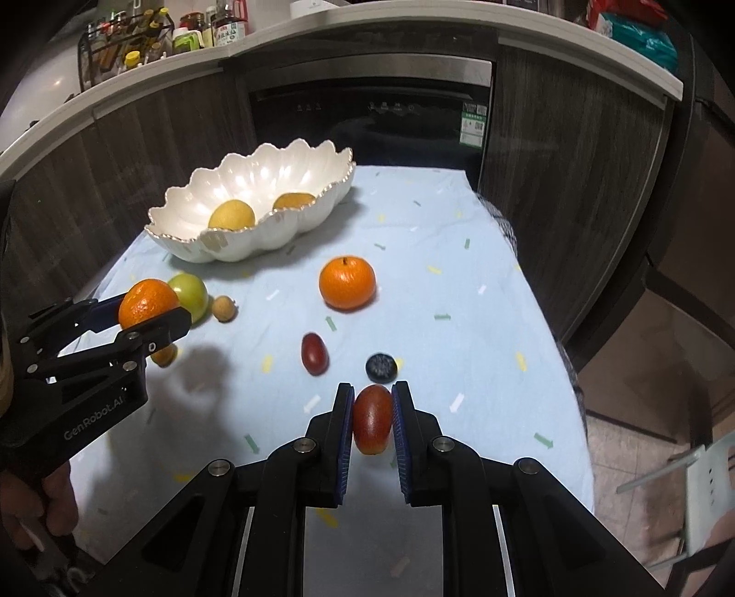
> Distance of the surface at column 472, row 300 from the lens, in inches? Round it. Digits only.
9
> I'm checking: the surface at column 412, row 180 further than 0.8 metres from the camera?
nope
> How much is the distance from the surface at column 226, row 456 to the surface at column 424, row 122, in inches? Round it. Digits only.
22
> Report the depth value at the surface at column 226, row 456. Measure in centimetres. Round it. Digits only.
15
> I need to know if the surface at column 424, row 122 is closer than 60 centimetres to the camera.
yep
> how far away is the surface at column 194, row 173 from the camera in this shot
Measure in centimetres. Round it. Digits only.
34
